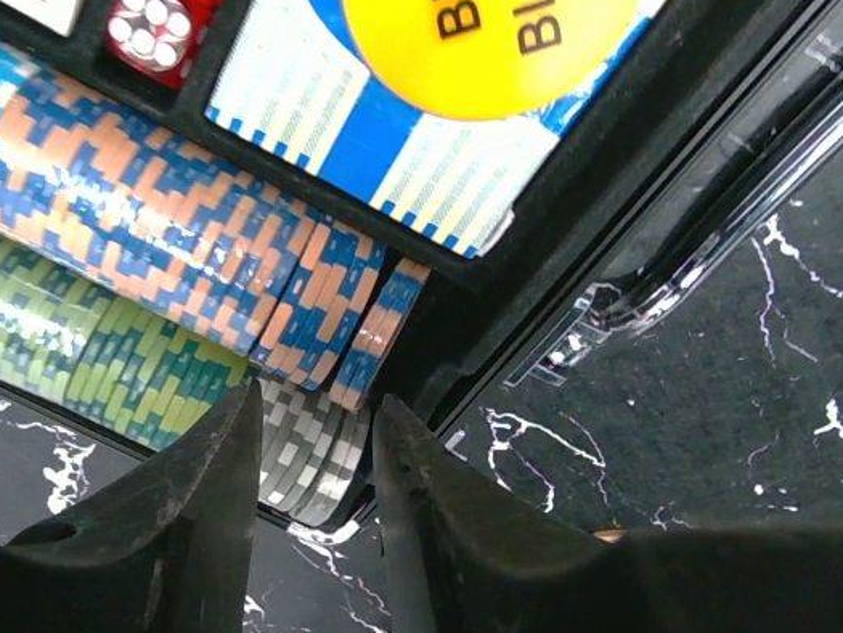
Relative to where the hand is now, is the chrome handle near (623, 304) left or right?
I'd say right.
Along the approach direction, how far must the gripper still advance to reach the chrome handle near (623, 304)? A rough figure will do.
3 cm or so.
